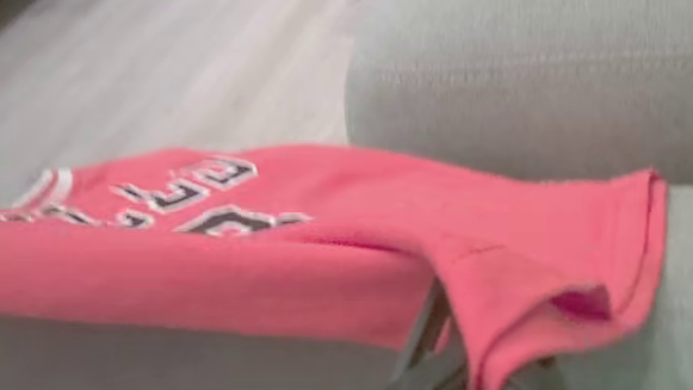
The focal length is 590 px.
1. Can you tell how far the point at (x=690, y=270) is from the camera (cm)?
Roughly 18.9 cm
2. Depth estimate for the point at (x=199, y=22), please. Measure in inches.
Roughly 63.0 in
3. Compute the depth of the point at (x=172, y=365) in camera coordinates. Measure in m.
Roughly 0.251 m
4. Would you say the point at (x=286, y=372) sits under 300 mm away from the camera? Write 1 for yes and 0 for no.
1
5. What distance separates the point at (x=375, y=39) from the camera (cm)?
Roughly 46.8 cm
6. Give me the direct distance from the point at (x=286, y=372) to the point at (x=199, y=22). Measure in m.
Roughly 1.502 m
